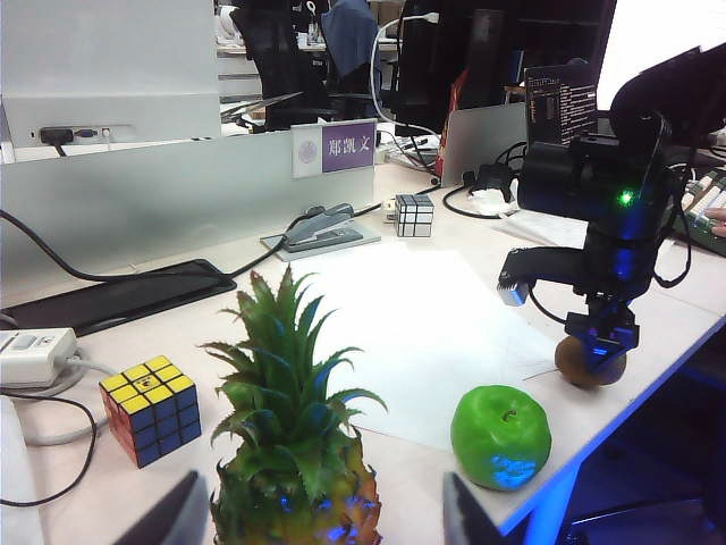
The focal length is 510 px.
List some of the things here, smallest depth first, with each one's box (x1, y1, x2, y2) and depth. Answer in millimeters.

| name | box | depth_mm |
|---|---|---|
| white paper sheet | [0, 396, 44, 545] | 358 |
| green apple | [450, 385, 551, 491] | 399 |
| rubik's cube | [100, 355, 201, 468] | 413 |
| white power strip | [0, 328, 77, 388] | 478 |
| white paper sheet | [293, 243, 555, 450] | 630 |
| computer monitor | [0, 0, 221, 148] | 779 |
| gray stapler | [284, 203, 363, 253] | 831 |
| purple white name card | [292, 119, 377, 178] | 872 |
| rubik's cube | [395, 194, 433, 237] | 873 |
| computer monitor | [392, 0, 517, 132] | 1207 |
| black office chair | [230, 0, 338, 131] | 2374 |
| black office chair | [316, 0, 378, 119] | 3462 |

